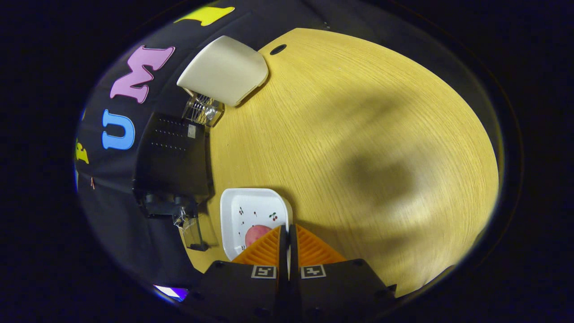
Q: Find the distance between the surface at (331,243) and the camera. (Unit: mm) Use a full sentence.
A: The scene depth at the surface at (331,243) is 156 millimetres.
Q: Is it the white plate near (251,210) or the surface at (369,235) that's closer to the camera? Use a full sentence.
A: Out of the white plate near (251,210) and the surface at (369,235), closest to the camera is the surface at (369,235).
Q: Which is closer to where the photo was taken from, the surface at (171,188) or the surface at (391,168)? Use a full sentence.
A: Looking at the surface at (171,188) and the surface at (391,168), the camera sits closer to the surface at (391,168).
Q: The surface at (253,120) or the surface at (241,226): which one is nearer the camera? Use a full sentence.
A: Between the surface at (253,120) and the surface at (241,226), the one closer to the camera is the surface at (241,226).
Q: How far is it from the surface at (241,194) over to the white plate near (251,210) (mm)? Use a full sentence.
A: The estimated distance from the white plate near (251,210) to the surface at (241,194) is 37 millimetres.
